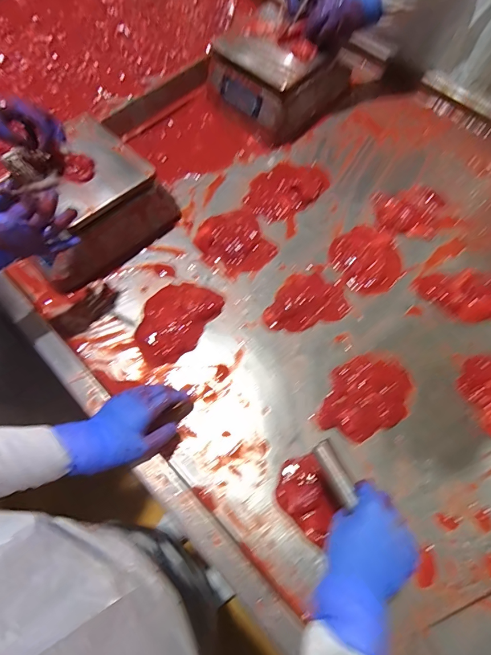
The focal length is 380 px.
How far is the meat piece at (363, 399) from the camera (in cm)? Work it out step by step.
Edge pixels: (386, 357), (354, 443)
True span ≈ 14.8 cm
Apparent span = sqrt((386 - 354)^2 + (443 - 357)^2) = 92 px
Depth = focal length * true span / apparent span = 380 * 14.8 / 92 = 61.1 cm
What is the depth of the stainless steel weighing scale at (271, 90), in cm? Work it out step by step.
Edge pixels: (207, 79), (350, 79)
True span ≈ 32.8 cm
Apparent span = 350 - 207 = 143 px
Depth = focal length * true span / apparent span = 380 * 32.8 / 143 = 87.2 cm
